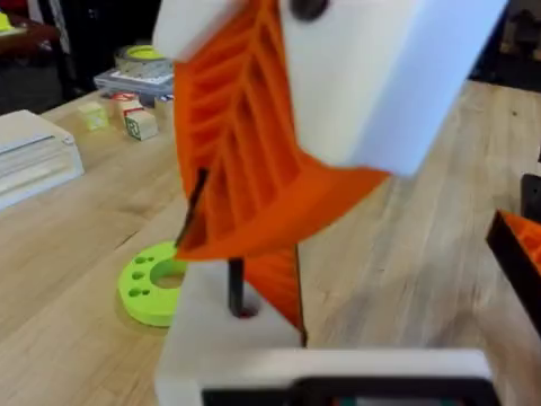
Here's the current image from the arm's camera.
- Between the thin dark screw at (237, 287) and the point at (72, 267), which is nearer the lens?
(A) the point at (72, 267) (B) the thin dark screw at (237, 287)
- (B)
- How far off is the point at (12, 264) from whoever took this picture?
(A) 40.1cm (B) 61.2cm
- (A)
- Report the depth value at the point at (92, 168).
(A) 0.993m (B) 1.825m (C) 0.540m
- (C)
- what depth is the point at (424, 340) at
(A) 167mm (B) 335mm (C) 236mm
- (B)
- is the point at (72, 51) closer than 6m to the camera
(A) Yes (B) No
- (A)
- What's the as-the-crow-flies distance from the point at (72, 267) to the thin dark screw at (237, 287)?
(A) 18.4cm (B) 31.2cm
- (B)
